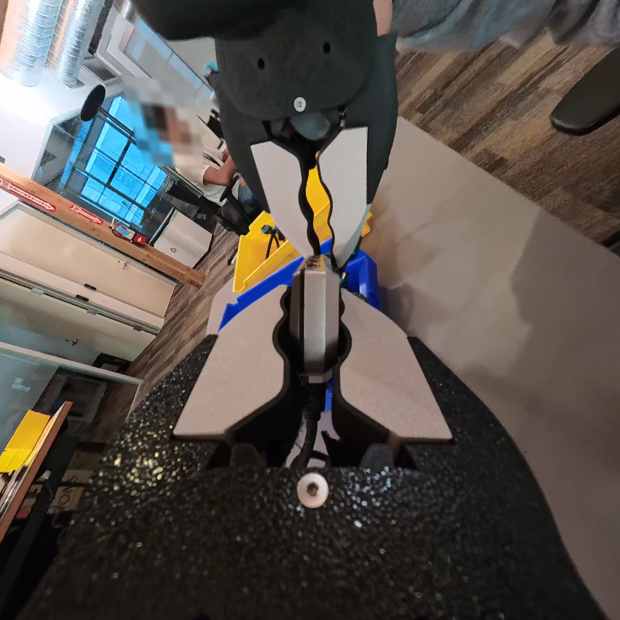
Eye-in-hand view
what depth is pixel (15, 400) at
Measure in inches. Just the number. 109.5
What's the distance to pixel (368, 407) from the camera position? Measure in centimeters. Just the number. 6.9
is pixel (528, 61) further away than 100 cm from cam yes
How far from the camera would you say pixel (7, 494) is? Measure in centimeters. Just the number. 124.7
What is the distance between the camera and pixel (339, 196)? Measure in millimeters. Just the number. 158
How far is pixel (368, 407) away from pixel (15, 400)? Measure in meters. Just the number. 4.272
